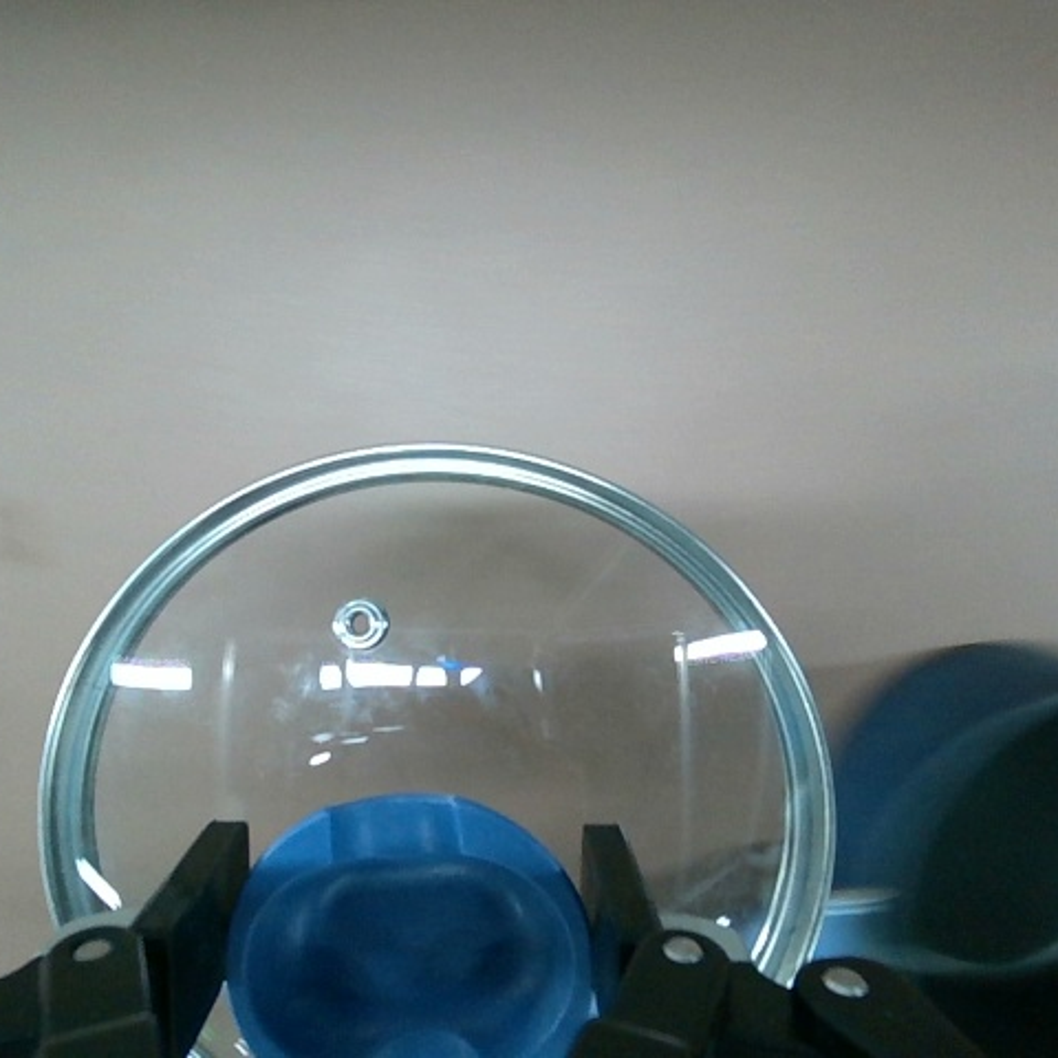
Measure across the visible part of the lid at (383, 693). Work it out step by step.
True size ~ 16.9 cm
Edges: (70, 668), (822, 730)
Apparent size = sqrt((822 - 70)**2 + (730 - 668)**2) = 755 px
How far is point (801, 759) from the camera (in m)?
0.191
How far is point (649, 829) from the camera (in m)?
0.314
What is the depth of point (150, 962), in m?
0.114
